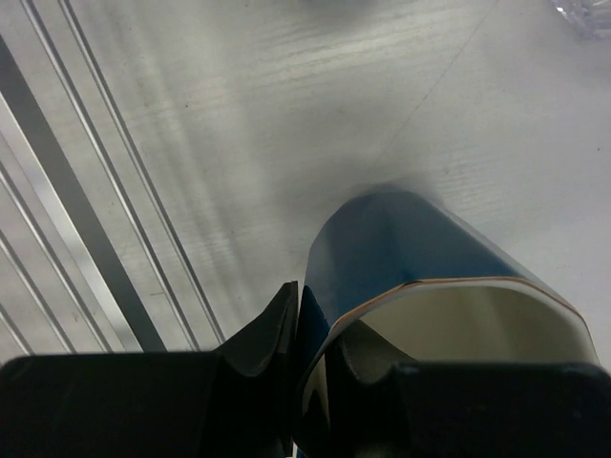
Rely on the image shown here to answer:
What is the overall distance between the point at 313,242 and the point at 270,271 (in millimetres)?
32

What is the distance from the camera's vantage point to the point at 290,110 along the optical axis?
183 millimetres

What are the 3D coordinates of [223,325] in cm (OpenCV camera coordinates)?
(-5.6, 5.7, 23.5)

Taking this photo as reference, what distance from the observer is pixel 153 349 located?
247 millimetres

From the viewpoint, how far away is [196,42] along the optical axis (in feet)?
0.572

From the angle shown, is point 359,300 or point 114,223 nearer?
point 359,300

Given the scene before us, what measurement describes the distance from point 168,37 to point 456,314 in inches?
7.35

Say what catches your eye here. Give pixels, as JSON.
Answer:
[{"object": "dark blue mug", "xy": [410, 248]}]

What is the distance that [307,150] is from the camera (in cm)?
18.9

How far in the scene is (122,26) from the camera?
0.174m

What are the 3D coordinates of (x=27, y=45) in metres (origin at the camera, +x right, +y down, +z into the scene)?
(-0.139, -0.092, 0.181)

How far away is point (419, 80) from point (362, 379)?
153 millimetres

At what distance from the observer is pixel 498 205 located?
192 mm

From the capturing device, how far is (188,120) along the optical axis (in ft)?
0.618

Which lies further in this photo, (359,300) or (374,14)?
(374,14)

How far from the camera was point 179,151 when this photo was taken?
0.638 ft

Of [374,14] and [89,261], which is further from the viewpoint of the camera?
[89,261]

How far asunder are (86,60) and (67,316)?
15.9cm
